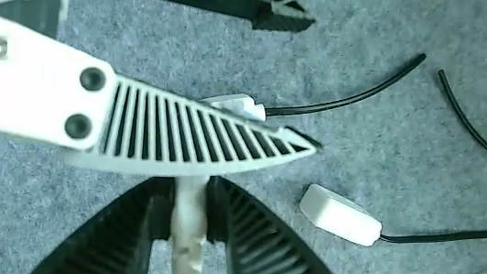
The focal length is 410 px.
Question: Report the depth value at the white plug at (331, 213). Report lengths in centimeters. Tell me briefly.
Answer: 26.3 cm or so.

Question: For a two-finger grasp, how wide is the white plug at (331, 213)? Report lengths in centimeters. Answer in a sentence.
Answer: I'd put it at 2.4 cm.

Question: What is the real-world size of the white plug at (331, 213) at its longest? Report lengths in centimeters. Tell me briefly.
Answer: Best guess, 5.5 cm.

